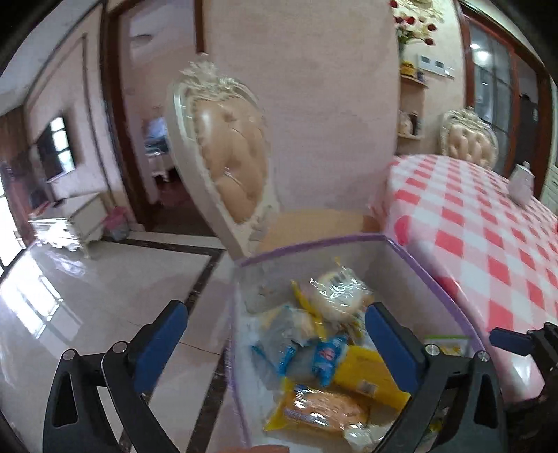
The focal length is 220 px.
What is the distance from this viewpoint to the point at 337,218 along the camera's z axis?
0.785 metres

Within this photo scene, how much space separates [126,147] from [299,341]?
1936 millimetres

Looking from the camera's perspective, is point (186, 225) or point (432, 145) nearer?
point (432, 145)

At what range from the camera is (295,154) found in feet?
3.622

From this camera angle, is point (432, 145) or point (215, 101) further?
point (432, 145)

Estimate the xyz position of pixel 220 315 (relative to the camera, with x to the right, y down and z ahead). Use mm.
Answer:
(-278, 383, 1025)

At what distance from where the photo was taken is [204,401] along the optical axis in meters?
0.671

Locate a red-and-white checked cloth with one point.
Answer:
(488, 244)

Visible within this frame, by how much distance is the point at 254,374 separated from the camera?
0.801 feet

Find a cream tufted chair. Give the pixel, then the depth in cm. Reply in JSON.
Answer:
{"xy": [226, 167], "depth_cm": 47.8}

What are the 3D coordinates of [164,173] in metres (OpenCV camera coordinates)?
(-1.539, -0.934, 2.593)

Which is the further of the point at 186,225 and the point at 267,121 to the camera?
the point at 186,225

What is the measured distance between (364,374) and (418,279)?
0.472 feet

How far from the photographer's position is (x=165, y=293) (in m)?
1.140

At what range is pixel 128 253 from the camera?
145.8 cm

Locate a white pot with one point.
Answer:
(521, 184)

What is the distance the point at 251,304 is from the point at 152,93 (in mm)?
2734

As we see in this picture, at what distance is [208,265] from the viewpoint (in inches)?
52.20

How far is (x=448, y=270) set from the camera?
215mm

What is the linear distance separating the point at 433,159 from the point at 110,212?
97.98 inches

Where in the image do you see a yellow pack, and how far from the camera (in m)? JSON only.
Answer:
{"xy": [369, 374], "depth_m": 0.191}
